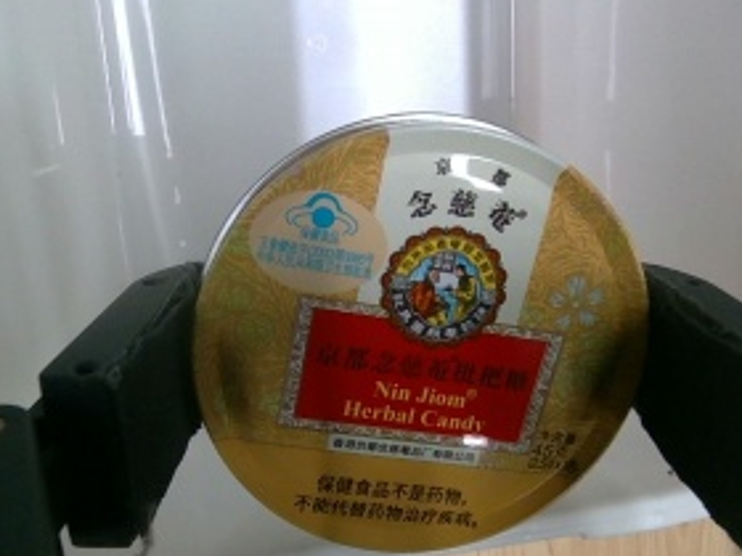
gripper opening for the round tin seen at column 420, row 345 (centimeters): 6
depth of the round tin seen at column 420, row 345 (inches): 3
